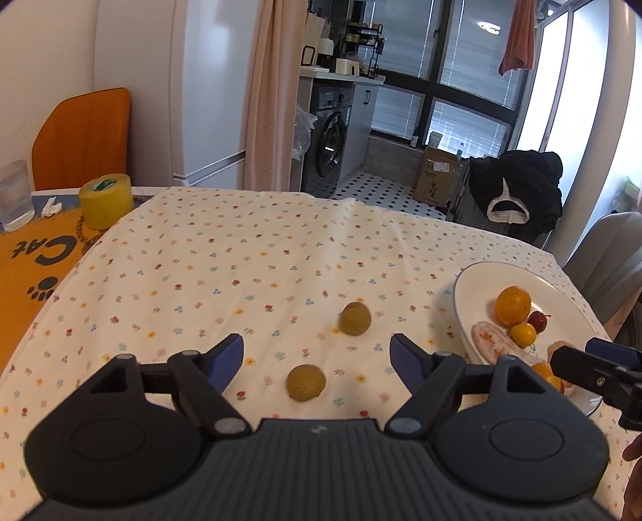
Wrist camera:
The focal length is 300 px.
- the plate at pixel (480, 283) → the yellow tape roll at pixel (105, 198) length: 18 inches
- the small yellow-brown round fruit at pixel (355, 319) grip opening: 1 inch
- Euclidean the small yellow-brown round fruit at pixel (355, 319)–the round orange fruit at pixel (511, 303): 6 inches
